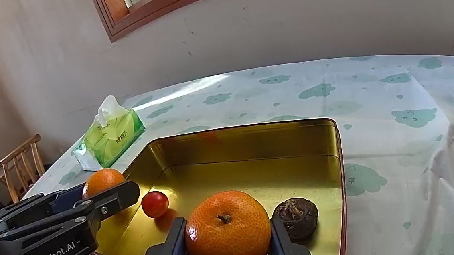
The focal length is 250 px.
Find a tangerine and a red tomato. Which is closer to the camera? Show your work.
Tangerine: at (229, 228), depth: about 9.7 cm
Red tomato: at (153, 203), depth: about 25.8 cm
Depths: 9.7 < 25.8
Answer: tangerine
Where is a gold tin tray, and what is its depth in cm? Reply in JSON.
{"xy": [274, 162], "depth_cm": 28.0}
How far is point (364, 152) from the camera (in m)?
0.243
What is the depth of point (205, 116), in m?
0.450
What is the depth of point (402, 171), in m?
0.203
